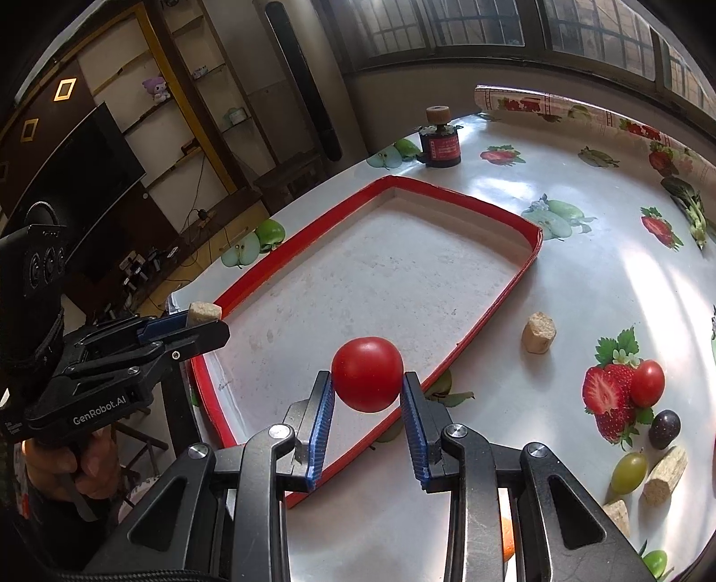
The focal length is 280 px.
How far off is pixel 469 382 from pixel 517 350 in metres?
0.043

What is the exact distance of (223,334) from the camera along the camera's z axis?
0.156 m

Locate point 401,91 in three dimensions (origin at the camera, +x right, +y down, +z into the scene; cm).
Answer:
(22.9, -138.2, 134.3)

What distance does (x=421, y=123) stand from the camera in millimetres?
1458

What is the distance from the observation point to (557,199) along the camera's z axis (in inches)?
10.04

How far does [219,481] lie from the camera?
0.202 feet

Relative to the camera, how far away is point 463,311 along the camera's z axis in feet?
0.672

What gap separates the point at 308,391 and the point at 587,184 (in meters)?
0.426

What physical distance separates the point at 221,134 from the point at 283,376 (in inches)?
76.87

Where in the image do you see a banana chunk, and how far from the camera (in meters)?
(538, 332), 0.159 meters

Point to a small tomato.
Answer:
(646, 383)

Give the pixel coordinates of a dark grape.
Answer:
(663,428)

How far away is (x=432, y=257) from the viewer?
0.247 m

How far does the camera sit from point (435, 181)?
33.8 centimetres

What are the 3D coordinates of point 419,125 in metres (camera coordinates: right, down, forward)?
(0.355, -1.185, 1.479)

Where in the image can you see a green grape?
[628, 465]

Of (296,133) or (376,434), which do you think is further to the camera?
(296,133)

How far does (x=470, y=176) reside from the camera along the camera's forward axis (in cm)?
32.5

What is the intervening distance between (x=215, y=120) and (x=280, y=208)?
0.862 m

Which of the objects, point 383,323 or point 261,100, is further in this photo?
point 261,100

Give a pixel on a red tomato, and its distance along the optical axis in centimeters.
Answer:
[368, 373], 10.7 centimeters

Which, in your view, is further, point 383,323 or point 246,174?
point 246,174
